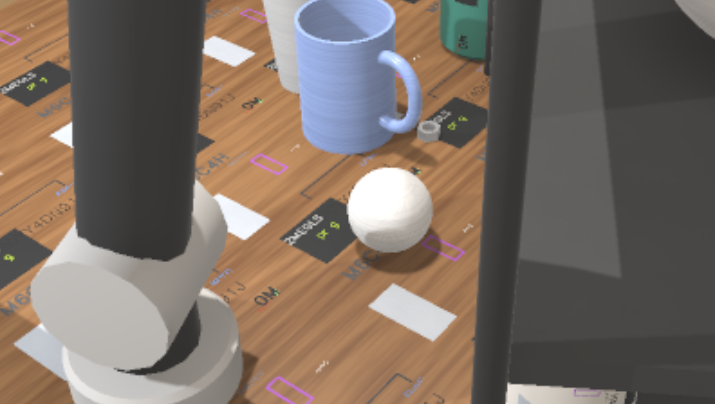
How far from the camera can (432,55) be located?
91.3 centimetres

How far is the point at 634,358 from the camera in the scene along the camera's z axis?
0.396m

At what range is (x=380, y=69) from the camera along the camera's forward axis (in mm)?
772

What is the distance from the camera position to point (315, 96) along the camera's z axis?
0.785m

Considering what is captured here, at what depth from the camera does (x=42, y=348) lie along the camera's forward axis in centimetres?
66.3

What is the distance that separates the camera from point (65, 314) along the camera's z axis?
55.9 cm
